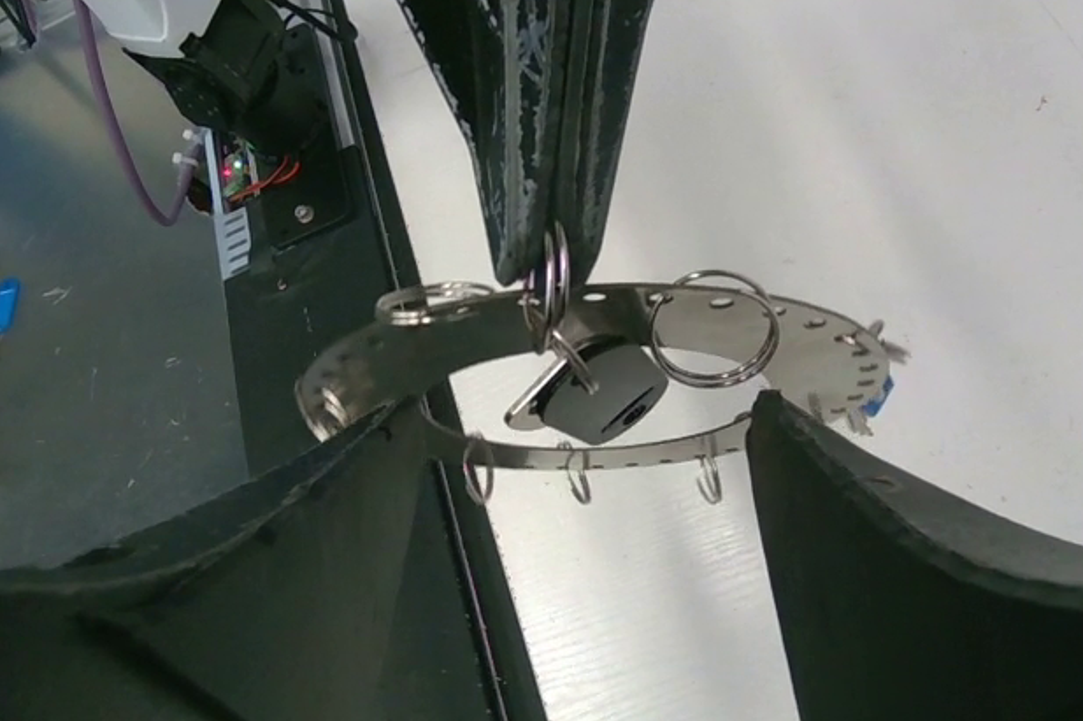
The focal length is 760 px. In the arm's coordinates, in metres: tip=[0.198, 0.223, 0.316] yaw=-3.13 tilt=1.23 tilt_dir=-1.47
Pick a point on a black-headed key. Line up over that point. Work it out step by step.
Black-headed key: pixel (597, 393)
Going straight down, the gripper lands at: (584, 411)
Offset right in the image ≈ 0.004 m
Offset up in the image ≈ 0.002 m
Image right, in the arm's axes = (cos(yaw), sin(yaw)) = (cos(-3.13), sin(-3.13)) = (-1.000, -0.012)
Image up, in the arm's axes = (-sin(yaw), cos(yaw)) = (0.012, -1.000)
Move = offset right · image right + offset up · image up = 0.004 · (-1.000, -0.012) + 0.002 · (0.012, -1.000) = (-0.004, -0.002) m
Goal = tip + move = (0.198, 0.223) + (-0.004, -0.002) = (0.194, 0.221) m
Distance to move = √((-0.004)² + (-0.002)²) = 0.004 m
Lined up to begin with (within 0.02 m)? 0.004 < 0.02, so yes
